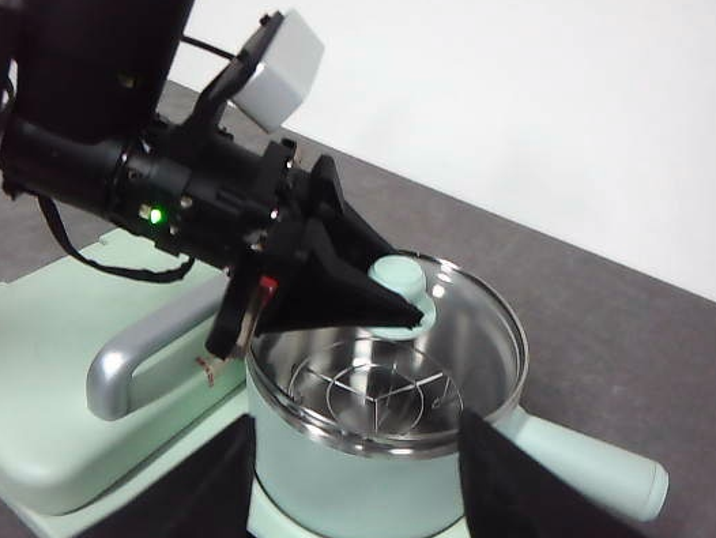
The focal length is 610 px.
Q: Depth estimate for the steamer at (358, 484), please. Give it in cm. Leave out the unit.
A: 30.4
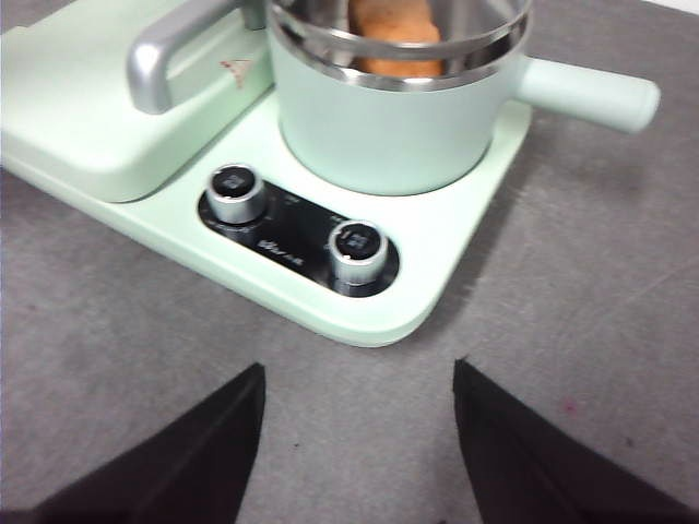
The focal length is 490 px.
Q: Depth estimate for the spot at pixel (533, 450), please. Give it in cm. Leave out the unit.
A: 8.1
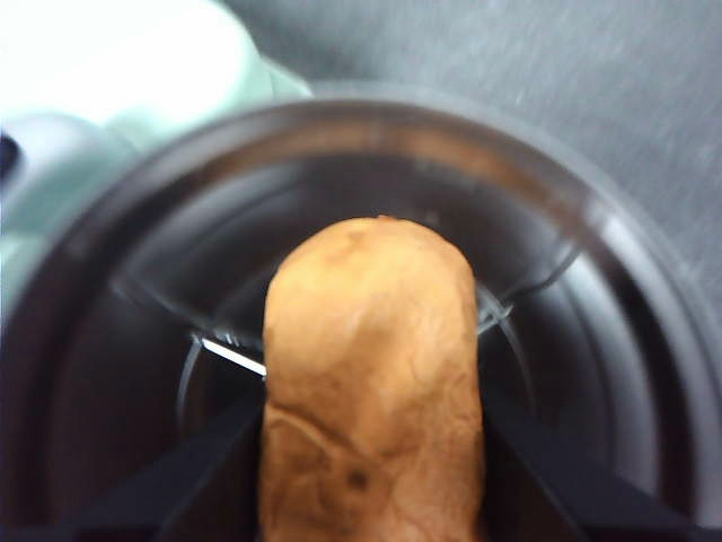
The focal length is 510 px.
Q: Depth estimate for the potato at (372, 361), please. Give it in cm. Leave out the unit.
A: 8.5
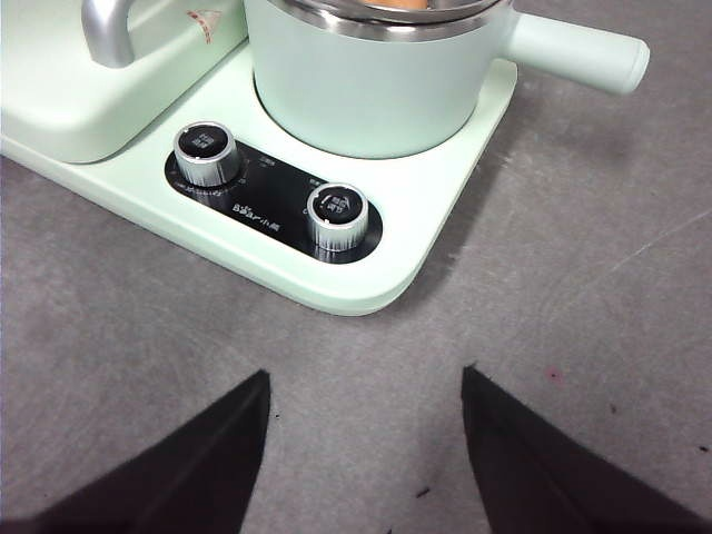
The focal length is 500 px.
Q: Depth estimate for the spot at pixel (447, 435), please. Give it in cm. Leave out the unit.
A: 28.1
